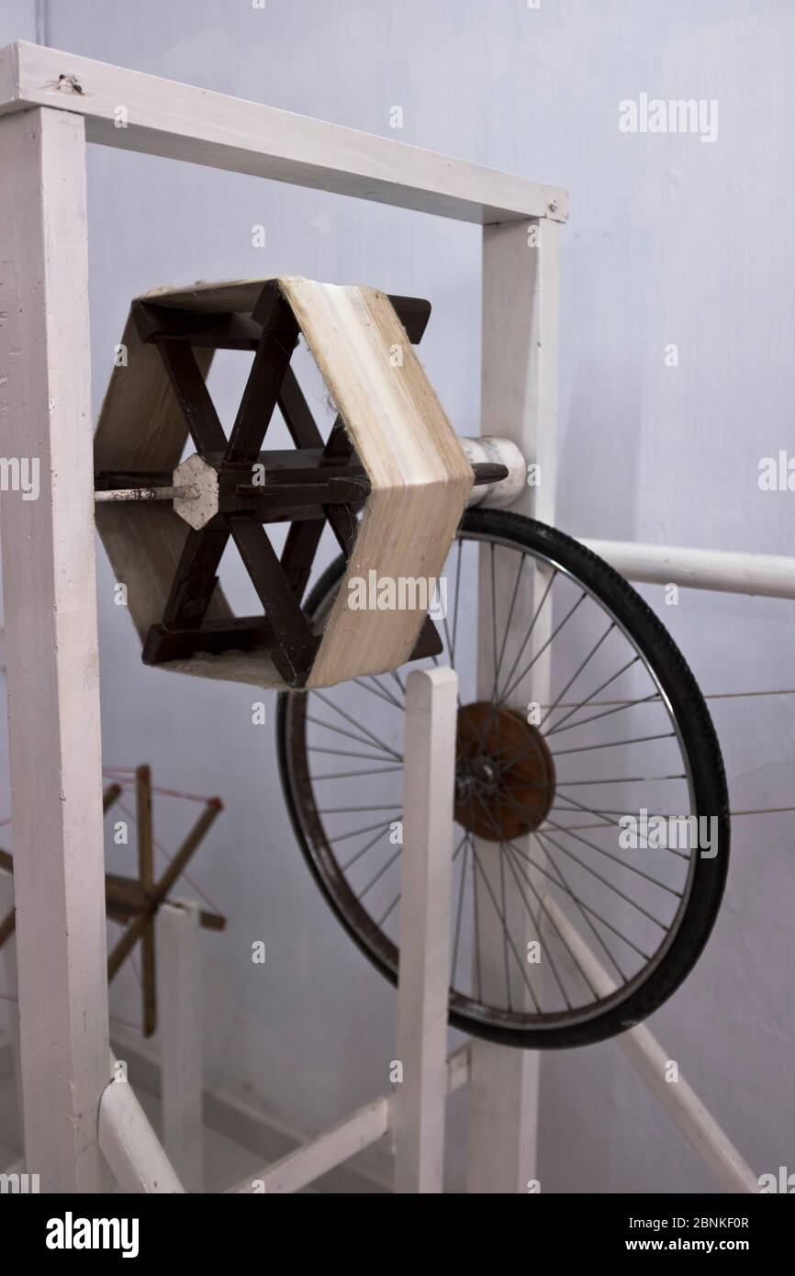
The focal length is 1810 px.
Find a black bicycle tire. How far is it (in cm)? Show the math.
Position in the image: (694, 751)
Endpoints: (542, 524), (614, 1034)
Apparent size = √((614 - 542)² + (1034 - 524)²) = 515 px
Actual size ≈ 58.8 cm
Distance = focal length × actual size / apparent size = 1810 × 58.8 / 515 = 206.7 cm
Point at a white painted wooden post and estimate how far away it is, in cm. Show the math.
Position in the image: (537, 441)
Endpoints: (499, 1191), (522, 226)
Apparent size = √((522 - 499)² + (1191 - 226)²) = 965 px
Actual size ≈ 122.4 cm
Distance = focal length × actual size / apparent size = 1810 × 122.4 / 965 = 229.6 cm
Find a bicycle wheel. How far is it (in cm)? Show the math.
Position in the image: (530, 792)
Endpoints: (464, 517), (587, 1041)
Apparent size = √((587 - 464)² + (1041 - 517)²) = 538 px
Actual size ≈ 71.6 cm
Distance = focal length × actual size / apparent size = 1810 × 71.6 / 538 = 240.9 cm
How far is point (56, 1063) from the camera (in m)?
1.837
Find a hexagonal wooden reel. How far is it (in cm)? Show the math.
Position in the image: (274, 485)
Endpoints: (271, 282), (282, 684)
Apparent size = √((282 - 271)² + (684 - 282)²) = 402 px
Actual size ≈ 42.5 cm
Distance = focal length × actual size / apparent size = 1810 × 42.5 / 402 = 191.4 cm
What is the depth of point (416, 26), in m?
2.694
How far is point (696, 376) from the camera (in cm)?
244.5
